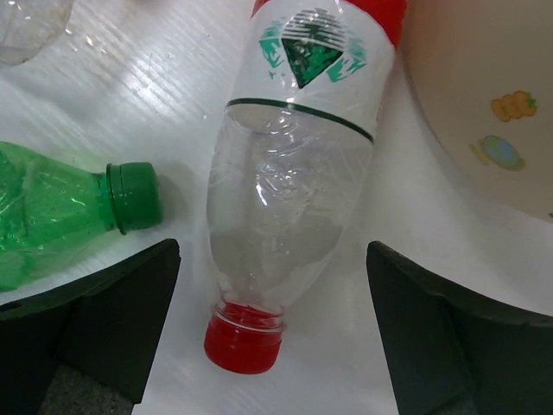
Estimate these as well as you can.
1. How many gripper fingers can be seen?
Two gripper fingers can be seen.
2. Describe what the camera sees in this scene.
Plastic bottles lie on a pale surface, including a clear one with a red cap and a green one with a green cap. A pale rounded object with small colorful pictures on it is at the upper right. Two dark gripper fingers reach in from the lower left and lower right.
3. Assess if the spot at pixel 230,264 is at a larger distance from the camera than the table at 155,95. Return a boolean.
false
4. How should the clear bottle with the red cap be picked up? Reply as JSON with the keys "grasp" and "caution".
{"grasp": "close the fingers across the narrow part of the bottle near the cap", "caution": "use gentle force, since thin plastic can crumple"}
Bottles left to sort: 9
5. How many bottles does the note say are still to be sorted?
9 bottles
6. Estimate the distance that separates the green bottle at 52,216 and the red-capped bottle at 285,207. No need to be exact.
9 centimeters
